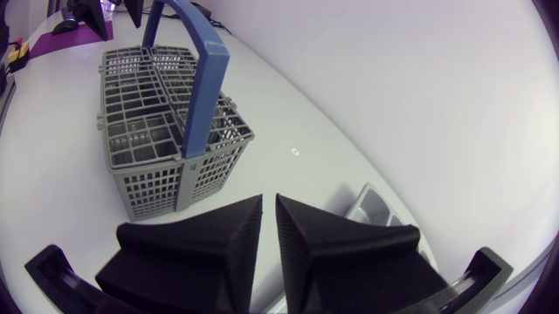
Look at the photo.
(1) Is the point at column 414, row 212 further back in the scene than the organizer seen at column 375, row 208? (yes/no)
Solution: Yes.
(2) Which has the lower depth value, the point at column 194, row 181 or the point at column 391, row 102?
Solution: The point at column 194, row 181.
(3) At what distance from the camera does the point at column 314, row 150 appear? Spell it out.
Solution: Forty-seven centimetres.
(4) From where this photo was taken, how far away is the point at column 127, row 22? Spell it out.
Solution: Fifty-two centimetres.
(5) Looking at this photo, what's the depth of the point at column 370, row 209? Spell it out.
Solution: Thirty-eight centimetres.
